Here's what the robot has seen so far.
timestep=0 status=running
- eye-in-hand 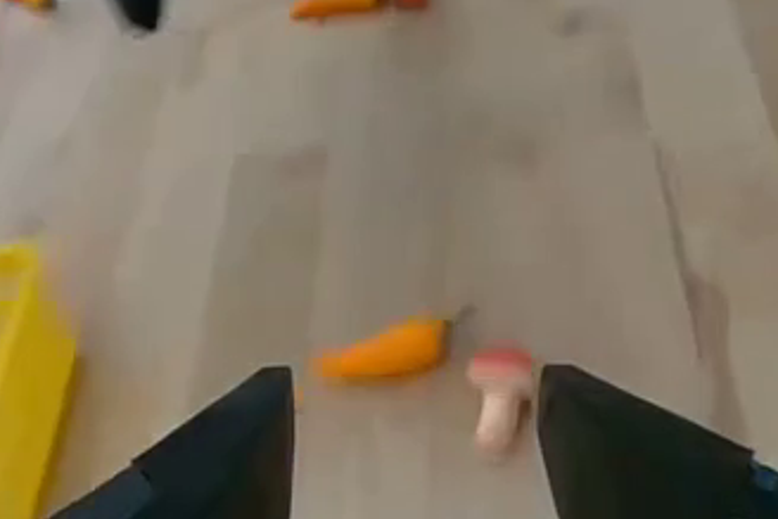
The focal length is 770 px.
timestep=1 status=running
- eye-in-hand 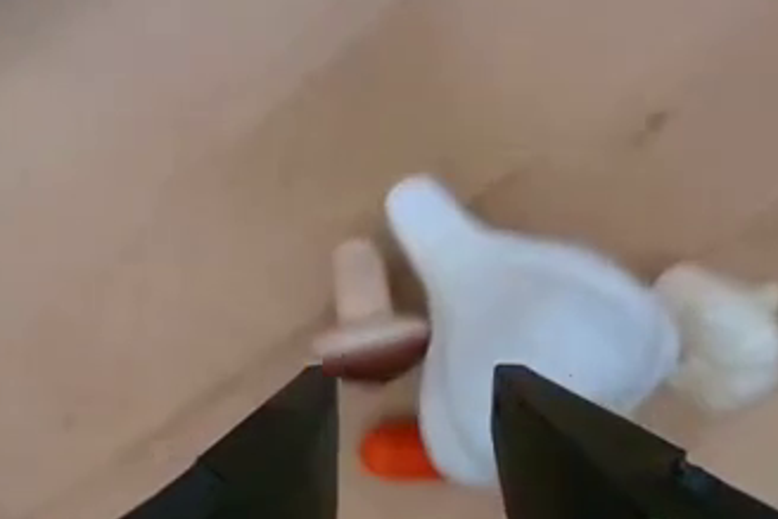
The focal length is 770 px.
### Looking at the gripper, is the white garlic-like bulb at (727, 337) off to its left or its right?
right

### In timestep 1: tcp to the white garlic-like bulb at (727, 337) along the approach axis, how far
61 millimetres

